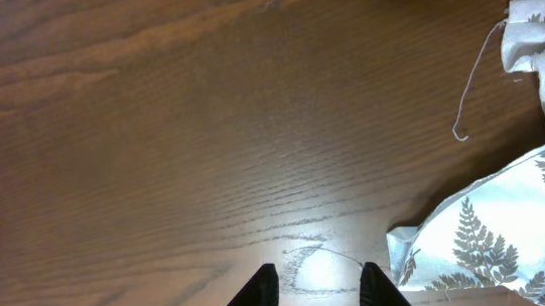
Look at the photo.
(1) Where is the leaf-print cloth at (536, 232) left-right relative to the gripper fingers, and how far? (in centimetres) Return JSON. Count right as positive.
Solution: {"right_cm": 14.8}
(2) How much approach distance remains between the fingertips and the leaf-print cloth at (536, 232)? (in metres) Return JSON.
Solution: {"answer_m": 0.113}
